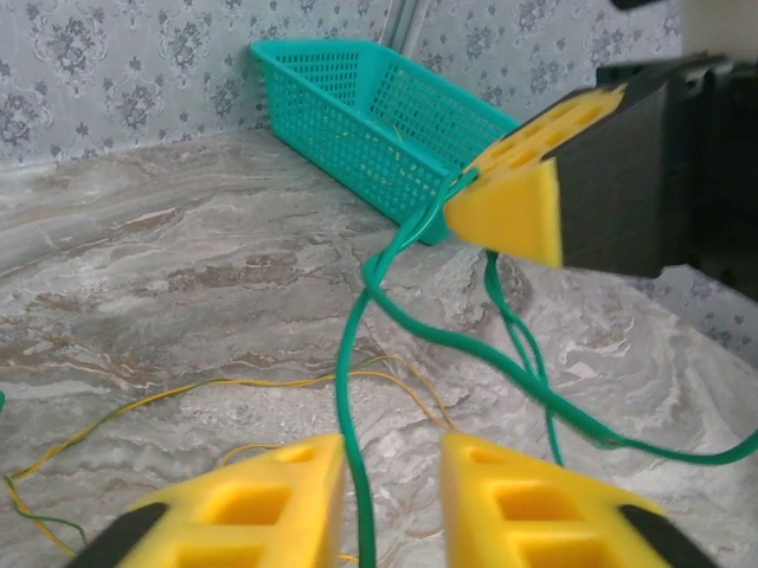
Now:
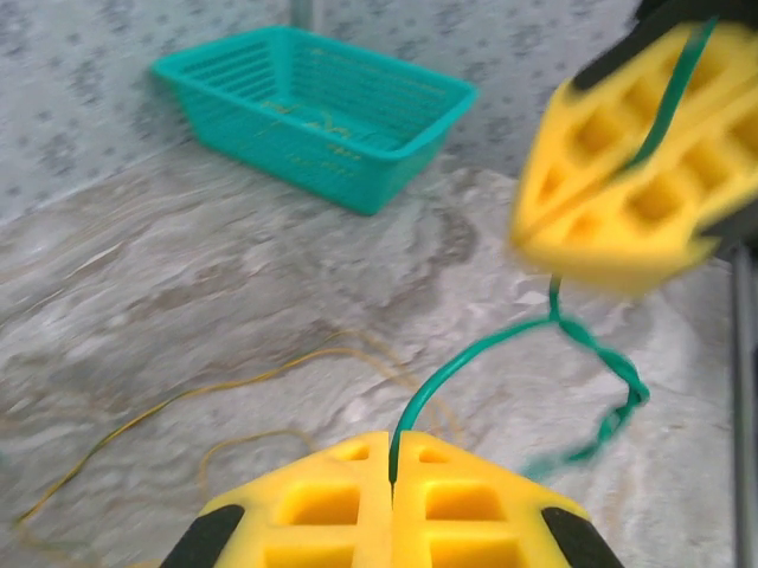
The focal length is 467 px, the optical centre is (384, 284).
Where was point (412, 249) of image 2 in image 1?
[467, 289]
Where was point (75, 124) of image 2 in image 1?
[161, 81]
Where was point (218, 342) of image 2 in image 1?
[257, 335]
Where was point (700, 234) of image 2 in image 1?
moved
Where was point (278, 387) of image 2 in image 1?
[313, 399]
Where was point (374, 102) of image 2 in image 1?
[450, 137]
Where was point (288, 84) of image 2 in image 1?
[367, 100]
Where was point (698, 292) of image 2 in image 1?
[748, 407]
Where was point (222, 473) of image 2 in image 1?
hidden
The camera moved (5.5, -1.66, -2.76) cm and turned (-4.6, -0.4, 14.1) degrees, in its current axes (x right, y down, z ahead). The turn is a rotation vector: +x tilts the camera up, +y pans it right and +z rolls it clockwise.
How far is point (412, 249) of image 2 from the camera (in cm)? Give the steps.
Match in image 1: (467, 289)
Lens distortion: small
Corrected for the turn = (467, 289) rotated by (4.6, 0.4, -14.1) degrees = (465, 231)
Shift in x = 465 - 412 = 53 px
Pixels from centre = 465 - 384 = 81 px
Depth = (focal length * move right - pixels from centre * move ahead) / shift = (467 * 5.5 - 81 * (-2.76)) / 53 = (2568.5 - (-223.56)) / 53 = 2792.06 / 53 = 52.7 cm
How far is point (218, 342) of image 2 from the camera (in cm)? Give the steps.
Match in image 1: (257, 335)
Lens distortion: small
Corrected for the turn = (257, 335) rotated by (4.6, 0.4, -14.1) degrees = (273, 326)
Shift in x = 273 - 218 = 55 px
Pixels from centre = 273 - 384 = -111 px
Depth = (focal length * move right - pixels from centre * move ahead) / shift = (467 * 5.5 - (-111) * (-2.76)) / 55 = (2568.5 - 306.36) / 55 = 2262.14 / 55 = 41.1 cm
